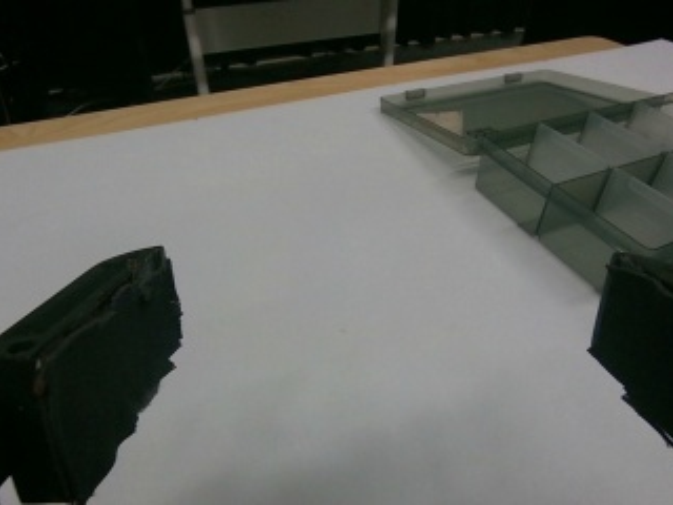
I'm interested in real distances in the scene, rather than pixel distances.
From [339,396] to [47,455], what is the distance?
0.153 meters

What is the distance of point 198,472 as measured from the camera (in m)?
0.179

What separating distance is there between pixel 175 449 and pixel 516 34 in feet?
9.256

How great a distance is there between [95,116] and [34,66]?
162.3 cm

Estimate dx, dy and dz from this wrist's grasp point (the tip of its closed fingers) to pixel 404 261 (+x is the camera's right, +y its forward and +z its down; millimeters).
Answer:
(30, 155, -2)

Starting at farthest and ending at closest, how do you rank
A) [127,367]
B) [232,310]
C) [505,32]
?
[505,32]
[232,310]
[127,367]

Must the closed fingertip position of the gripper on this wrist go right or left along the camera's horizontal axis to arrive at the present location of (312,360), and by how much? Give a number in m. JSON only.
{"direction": "left", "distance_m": 0.022}

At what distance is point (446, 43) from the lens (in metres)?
2.356

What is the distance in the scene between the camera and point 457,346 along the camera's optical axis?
224mm

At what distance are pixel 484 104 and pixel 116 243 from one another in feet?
1.107

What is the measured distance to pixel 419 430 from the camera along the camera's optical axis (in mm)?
192

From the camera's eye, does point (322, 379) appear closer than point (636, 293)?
No

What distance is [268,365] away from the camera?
21.6 centimetres

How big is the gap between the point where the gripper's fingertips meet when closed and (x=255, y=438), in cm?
11.2

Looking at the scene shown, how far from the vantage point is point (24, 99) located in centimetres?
157.1

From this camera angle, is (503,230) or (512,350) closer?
(512,350)

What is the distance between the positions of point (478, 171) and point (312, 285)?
0.147 m

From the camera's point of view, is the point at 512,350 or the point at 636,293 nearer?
the point at 636,293

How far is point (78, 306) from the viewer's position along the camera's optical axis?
0.071m

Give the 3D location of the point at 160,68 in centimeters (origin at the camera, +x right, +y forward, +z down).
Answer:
(-72.5, 188.4, -75.9)

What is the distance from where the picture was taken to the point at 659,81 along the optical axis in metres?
0.479

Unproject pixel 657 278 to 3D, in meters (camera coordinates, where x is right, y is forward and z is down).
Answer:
(0.055, 0.077, 0.005)

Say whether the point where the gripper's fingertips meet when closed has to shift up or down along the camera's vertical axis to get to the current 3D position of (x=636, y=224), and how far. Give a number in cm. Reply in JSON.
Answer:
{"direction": "up", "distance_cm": 2.4}

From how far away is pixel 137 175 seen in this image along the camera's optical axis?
13.24 inches

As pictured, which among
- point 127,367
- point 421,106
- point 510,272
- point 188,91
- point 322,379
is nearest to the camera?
point 127,367

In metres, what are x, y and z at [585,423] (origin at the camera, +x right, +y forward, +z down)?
(0.107, 0.194, 0.074)
